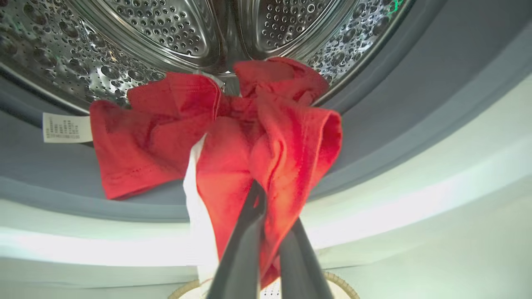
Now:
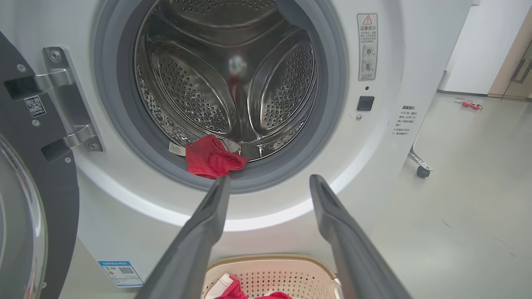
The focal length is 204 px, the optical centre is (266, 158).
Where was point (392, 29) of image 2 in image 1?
out of view
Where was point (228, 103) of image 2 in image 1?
[200, 2]
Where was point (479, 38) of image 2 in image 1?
out of view
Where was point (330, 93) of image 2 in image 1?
out of view
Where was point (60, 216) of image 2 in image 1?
out of view
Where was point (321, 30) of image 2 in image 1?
out of view
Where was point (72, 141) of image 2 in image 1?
out of view
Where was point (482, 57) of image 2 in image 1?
out of view
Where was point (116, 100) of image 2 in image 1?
out of view
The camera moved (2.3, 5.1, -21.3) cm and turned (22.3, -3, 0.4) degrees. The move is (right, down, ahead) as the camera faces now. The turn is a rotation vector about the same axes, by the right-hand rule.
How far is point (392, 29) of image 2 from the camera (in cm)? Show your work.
Match in image 1: out of view, so can't triangulate
Depth by eye: about 24.5 cm
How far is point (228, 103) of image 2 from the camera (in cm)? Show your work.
Match in image 1: (200, 2)
Lens distortion: too large to triangulate
Depth by eye: about 63.2 cm
